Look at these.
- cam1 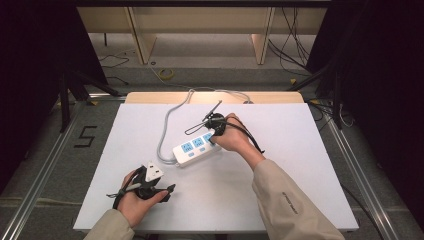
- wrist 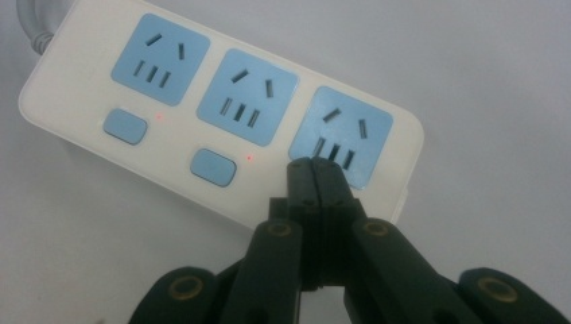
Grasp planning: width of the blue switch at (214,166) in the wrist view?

11mm

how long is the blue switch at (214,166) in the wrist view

19mm

